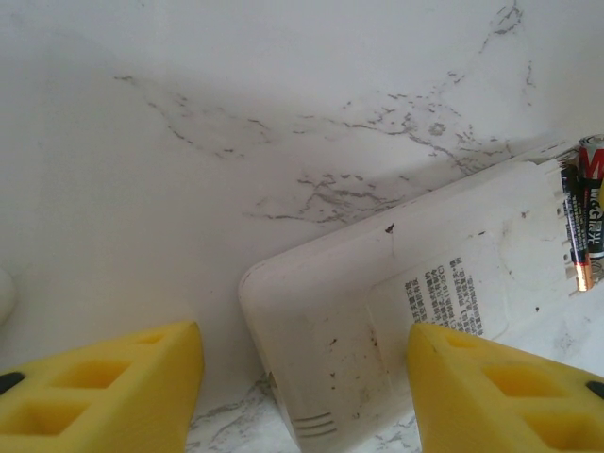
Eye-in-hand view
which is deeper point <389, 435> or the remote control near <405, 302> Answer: point <389, 435>
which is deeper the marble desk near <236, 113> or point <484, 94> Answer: point <484, 94>
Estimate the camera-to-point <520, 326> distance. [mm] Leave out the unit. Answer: 108
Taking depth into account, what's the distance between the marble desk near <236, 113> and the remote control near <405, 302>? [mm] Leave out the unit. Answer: 62
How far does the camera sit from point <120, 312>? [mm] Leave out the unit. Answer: 85
